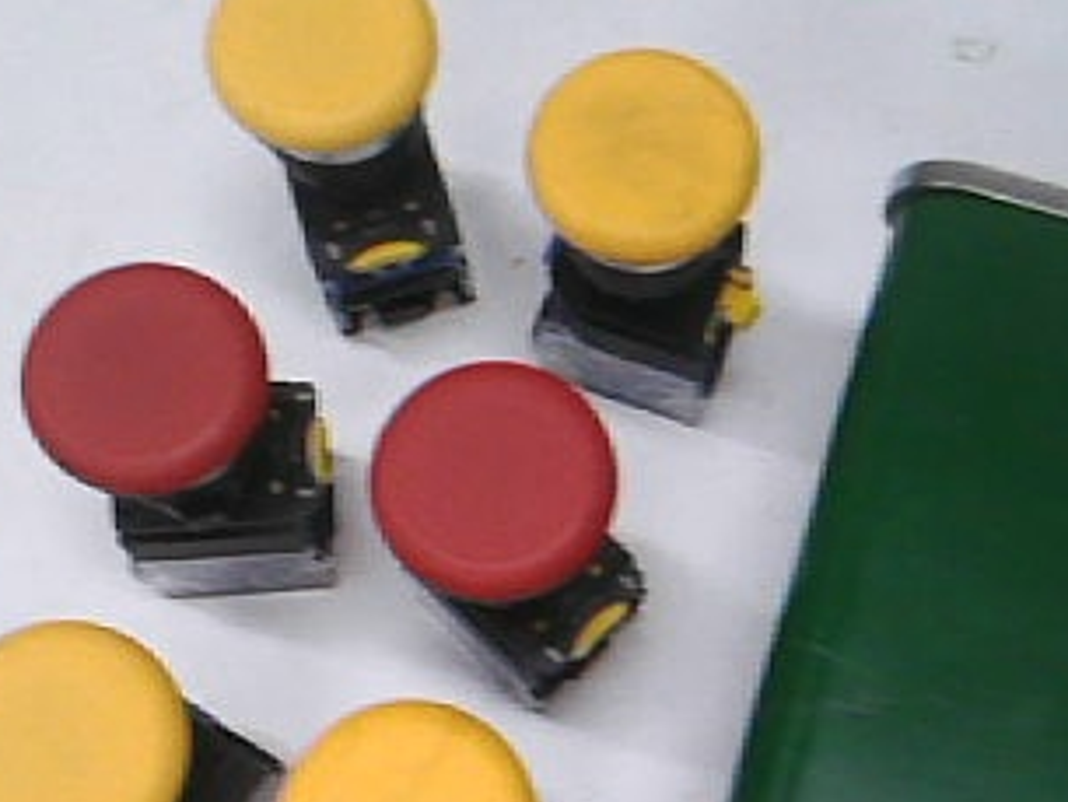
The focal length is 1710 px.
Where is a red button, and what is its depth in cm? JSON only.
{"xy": [148, 362], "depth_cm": 26.9}
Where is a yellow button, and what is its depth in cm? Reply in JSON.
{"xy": [64, 730], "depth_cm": 25.2}
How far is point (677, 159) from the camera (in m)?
0.28
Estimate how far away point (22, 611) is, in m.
0.34
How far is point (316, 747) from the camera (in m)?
0.25
